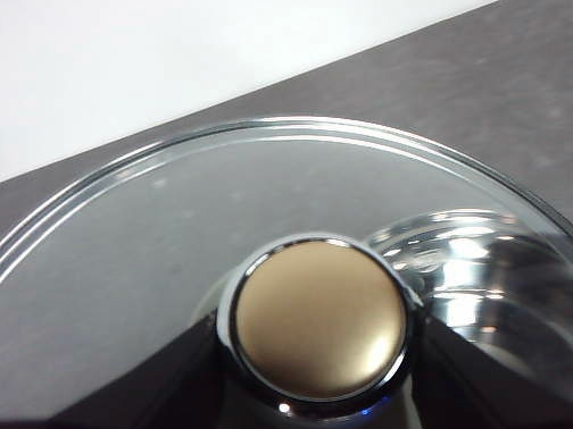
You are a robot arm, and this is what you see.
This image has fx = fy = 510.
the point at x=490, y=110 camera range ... 68 cm
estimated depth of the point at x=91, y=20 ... 66 cm
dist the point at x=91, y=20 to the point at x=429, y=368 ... 67 cm
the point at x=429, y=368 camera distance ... 10 cm
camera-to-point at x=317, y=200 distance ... 18 cm
